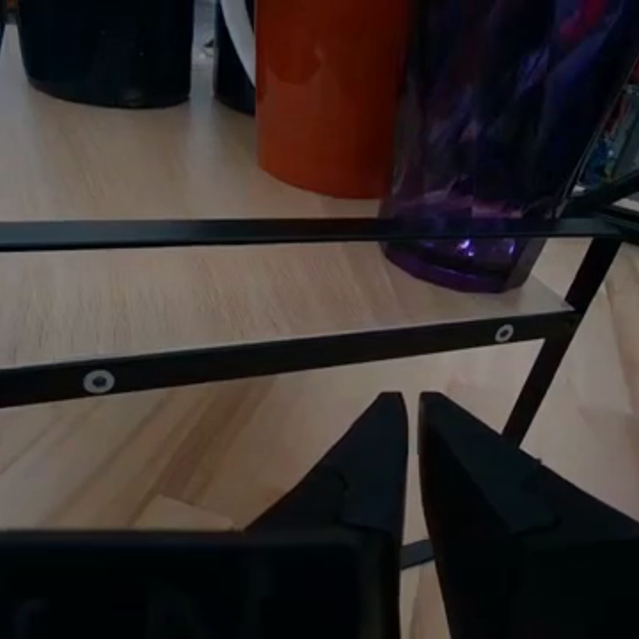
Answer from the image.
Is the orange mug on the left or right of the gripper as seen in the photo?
left

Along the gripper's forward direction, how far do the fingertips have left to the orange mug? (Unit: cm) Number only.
17.0

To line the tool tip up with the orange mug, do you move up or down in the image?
up

